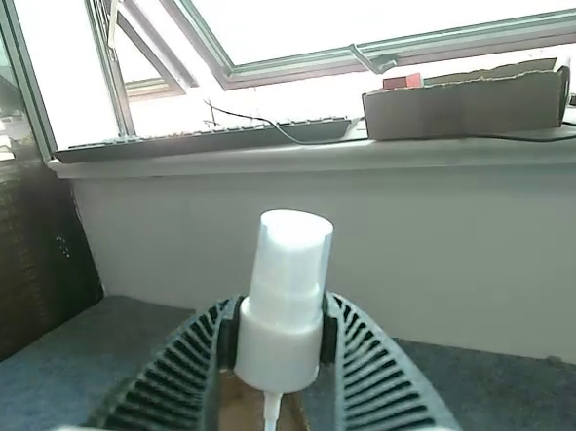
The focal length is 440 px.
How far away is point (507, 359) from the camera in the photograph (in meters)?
0.497

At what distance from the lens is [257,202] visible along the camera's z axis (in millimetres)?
599

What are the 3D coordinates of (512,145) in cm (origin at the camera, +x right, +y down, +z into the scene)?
(20.3, -6.4, 39.6)

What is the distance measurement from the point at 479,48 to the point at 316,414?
27.43 inches

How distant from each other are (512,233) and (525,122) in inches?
5.19

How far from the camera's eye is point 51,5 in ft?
2.586

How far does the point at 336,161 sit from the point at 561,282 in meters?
0.268

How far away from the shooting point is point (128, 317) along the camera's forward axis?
74.8 cm

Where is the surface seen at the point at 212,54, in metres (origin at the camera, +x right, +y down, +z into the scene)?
(-0.162, -0.348, 0.964)

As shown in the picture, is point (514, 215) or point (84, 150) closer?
point (514, 215)

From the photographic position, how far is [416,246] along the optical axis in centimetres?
51.2

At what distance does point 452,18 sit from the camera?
0.805m

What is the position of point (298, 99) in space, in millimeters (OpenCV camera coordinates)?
(25, -266, 1012)

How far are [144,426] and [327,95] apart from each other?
956 mm

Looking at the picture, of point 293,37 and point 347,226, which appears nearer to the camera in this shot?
point 347,226

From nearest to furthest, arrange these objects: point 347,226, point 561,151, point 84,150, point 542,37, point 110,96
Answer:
point 561,151 → point 347,226 → point 84,150 → point 542,37 → point 110,96

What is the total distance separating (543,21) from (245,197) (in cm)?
59.6

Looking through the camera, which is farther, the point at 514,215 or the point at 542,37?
the point at 542,37

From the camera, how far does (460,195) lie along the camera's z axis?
46.8cm

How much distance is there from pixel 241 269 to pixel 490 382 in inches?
14.19

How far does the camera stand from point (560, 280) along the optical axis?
451 millimetres

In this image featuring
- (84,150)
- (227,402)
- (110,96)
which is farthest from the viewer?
(110,96)

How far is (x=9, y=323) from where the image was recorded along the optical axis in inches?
27.82
